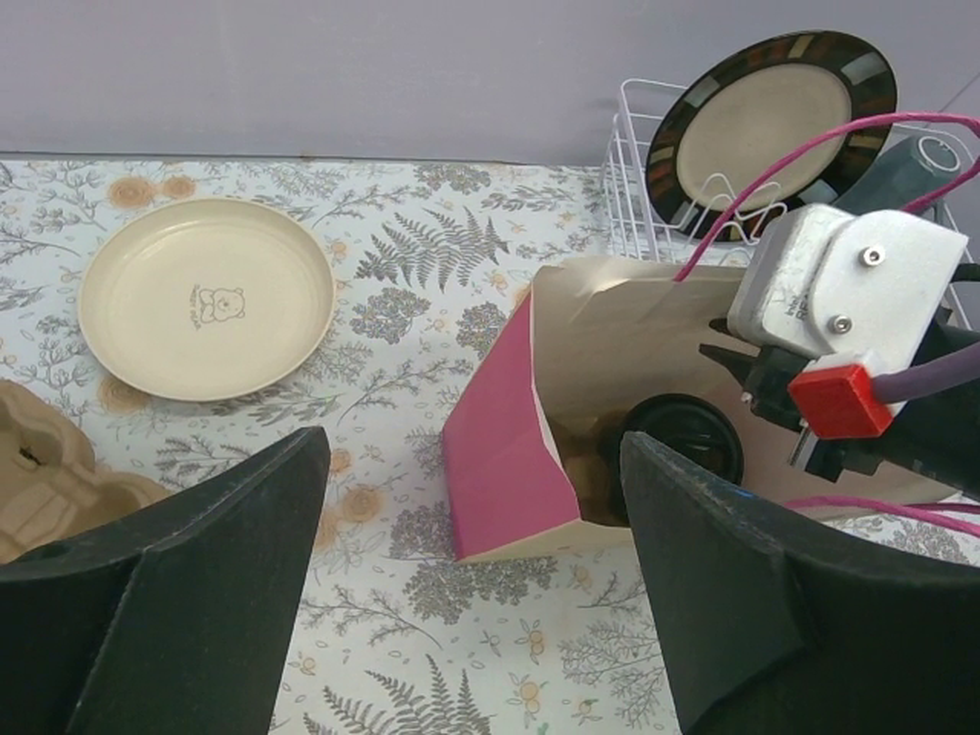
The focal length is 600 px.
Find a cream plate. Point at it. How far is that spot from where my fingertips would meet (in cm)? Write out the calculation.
Where the fingertips would meet: at (472, 445), depth ≈ 14.9 cm
Cream plate: at (205, 299), depth ≈ 50.9 cm
Ahead = object depth - fingertip depth = 50.9 - 14.9 = 36.0 cm
Right of the fingertips ≈ -23.0 cm
Down from the fingertips ≈ -8.1 cm
Distance = √(ahead² + right² + down²) = √(36.0² + (-23.0)² + (-8.1)²) = 43.5 cm
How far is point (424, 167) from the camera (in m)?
0.633
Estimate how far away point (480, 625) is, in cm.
44.2
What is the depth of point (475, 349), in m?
0.546
